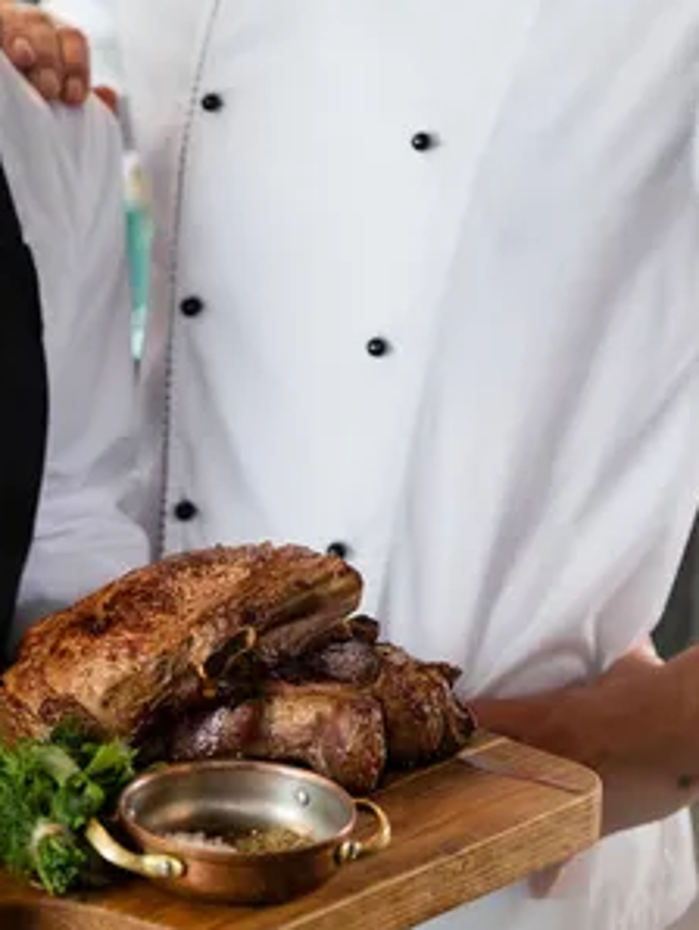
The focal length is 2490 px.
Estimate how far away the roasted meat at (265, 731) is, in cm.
174.7
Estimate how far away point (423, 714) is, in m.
1.82
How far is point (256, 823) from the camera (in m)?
1.64
